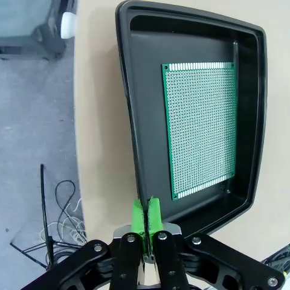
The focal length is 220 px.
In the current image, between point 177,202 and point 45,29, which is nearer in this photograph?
point 177,202

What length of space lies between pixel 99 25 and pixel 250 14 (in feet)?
0.502

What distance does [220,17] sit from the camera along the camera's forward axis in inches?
5.12

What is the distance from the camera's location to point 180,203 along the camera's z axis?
188mm

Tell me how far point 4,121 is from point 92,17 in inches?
38.89

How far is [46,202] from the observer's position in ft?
3.576

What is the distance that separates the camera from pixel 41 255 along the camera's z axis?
1.175 meters

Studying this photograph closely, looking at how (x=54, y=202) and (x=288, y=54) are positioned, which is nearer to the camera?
(x=288, y=54)

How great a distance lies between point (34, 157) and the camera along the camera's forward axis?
39.29 inches

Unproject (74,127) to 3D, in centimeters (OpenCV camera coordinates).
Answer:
(-34.5, -8.4, 102.3)

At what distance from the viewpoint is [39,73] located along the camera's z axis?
0.885 m

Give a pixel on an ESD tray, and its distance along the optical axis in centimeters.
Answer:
(132, 121), 12.0 centimeters

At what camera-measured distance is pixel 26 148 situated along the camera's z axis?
970 mm

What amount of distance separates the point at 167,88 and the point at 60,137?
964 mm

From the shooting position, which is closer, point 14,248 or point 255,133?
point 255,133

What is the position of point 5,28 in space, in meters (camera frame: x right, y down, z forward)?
(-0.360, -0.299, 0.423)

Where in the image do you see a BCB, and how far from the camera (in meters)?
(201, 130), 0.174 meters

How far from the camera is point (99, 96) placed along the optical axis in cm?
16.0

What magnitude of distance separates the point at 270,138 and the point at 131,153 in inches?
7.05
